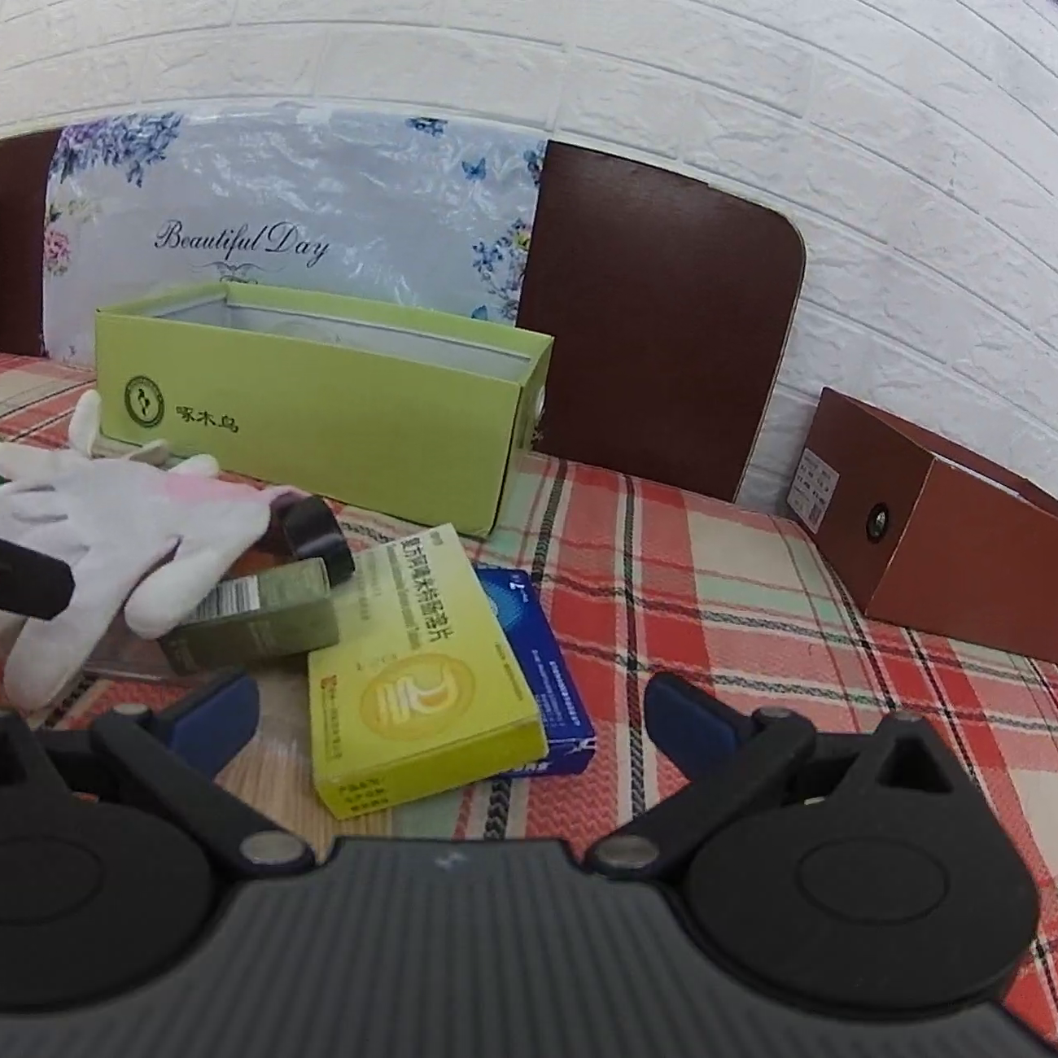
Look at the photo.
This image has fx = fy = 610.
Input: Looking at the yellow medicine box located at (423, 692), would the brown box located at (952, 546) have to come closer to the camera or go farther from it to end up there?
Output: closer
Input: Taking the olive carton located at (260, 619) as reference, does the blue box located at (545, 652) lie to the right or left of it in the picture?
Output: right
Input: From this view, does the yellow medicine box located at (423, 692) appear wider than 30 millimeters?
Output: Yes
